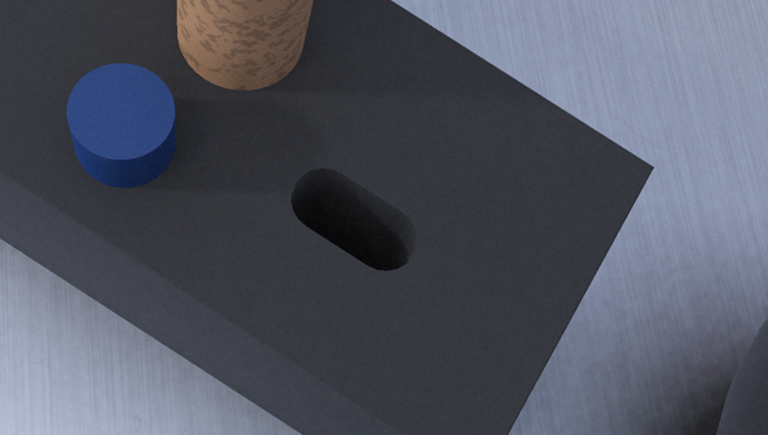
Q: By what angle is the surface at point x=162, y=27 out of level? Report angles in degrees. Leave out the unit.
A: 0
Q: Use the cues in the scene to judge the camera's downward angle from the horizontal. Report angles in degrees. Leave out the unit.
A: 69
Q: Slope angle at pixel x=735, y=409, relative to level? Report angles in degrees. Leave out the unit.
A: 82
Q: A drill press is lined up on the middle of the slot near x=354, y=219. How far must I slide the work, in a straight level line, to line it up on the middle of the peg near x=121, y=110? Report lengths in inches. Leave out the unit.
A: 2
